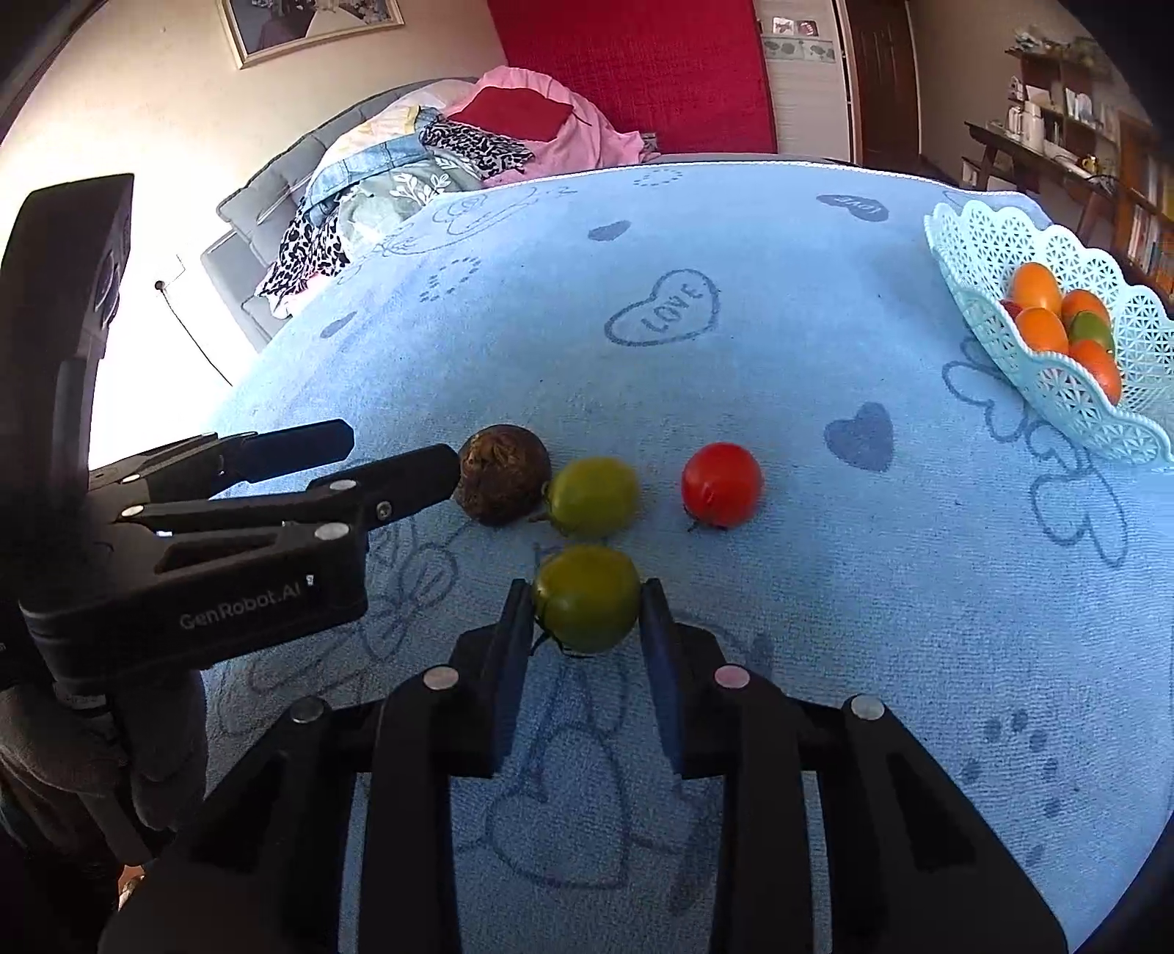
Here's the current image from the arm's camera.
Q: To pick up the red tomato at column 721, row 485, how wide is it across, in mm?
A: Maybe 28 mm.
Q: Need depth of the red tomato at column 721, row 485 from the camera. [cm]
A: 13.6 cm from the camera.
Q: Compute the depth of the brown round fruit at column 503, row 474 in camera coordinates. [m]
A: 0.160 m.
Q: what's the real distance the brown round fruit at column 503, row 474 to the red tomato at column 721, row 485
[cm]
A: Around 7.5 cm.
